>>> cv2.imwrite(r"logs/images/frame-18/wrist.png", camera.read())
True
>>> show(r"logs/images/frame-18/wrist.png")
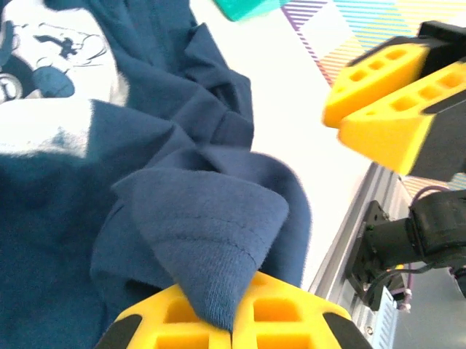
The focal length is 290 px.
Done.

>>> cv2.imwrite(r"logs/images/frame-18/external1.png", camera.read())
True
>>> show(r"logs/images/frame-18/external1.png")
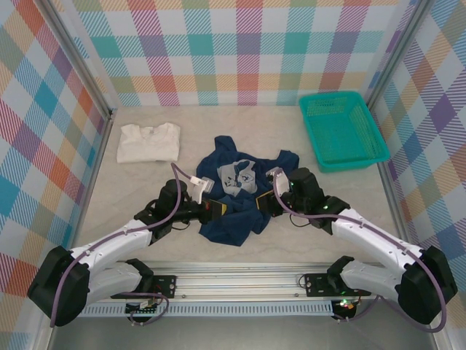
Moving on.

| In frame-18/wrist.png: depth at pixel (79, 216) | 17.8 centimeters |
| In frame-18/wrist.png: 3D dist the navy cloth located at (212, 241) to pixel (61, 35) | 21.6 centimeters |
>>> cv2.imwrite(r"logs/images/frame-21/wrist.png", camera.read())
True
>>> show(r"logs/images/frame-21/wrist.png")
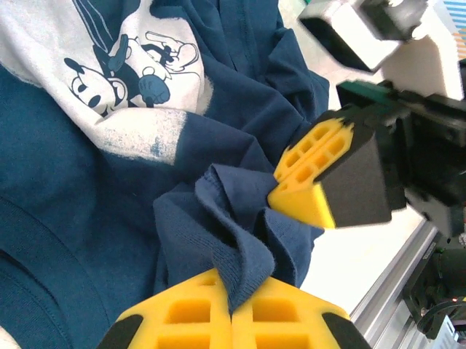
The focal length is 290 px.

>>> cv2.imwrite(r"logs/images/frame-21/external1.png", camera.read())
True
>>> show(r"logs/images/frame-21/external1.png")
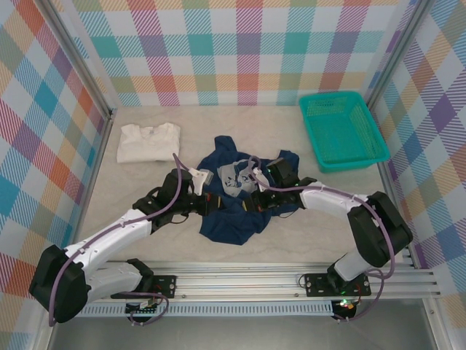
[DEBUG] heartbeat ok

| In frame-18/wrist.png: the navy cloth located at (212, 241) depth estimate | 6.9 centimeters |
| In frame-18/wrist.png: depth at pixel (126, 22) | 24.9 centimeters |
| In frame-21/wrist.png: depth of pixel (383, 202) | 15.6 centimeters |
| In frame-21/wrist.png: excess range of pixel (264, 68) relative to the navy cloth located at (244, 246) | 20.7 centimeters |
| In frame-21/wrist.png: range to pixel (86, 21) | 21.4 centimeters |
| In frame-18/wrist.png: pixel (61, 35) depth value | 20.6 centimeters |
